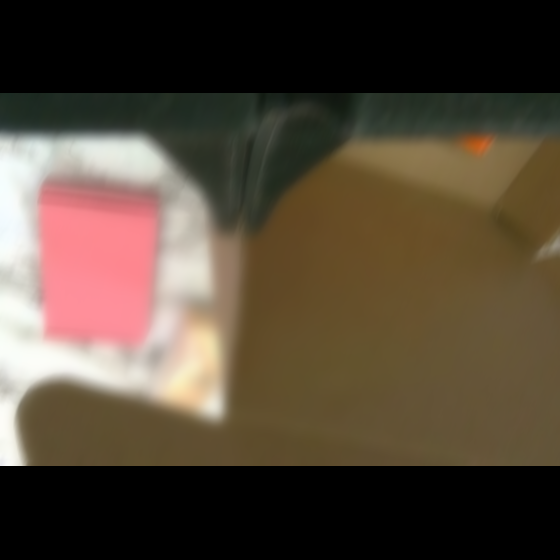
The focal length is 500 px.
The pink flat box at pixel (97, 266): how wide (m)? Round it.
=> 0.08
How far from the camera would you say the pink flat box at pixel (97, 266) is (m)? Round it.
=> 0.36
